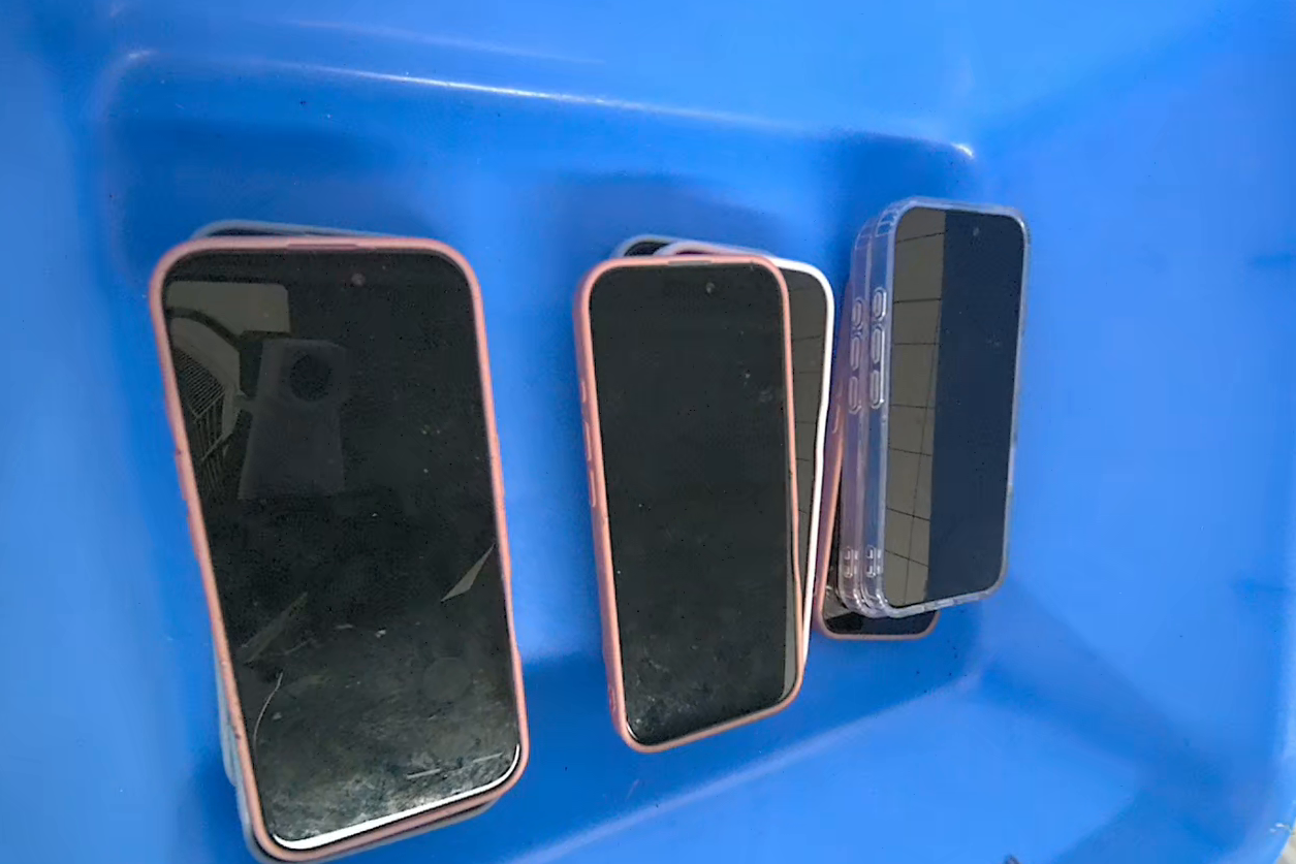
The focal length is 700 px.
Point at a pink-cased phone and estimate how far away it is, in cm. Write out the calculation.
Pixel: (326, 246)
Edge pixels: (305, 236), (401, 836)
Size in the image = √((401 − 305)² + (836 − 236)²) = 608 px
Actual size ≈ 14.6 cm
Depth = focal length × actual size / size in the image = 700 × 14.6 / 608 = 16.8 cm
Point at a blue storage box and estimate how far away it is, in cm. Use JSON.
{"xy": [698, 87], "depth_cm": 23.7}
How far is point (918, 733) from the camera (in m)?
0.32
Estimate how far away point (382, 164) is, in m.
0.20
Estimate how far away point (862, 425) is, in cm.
27.2
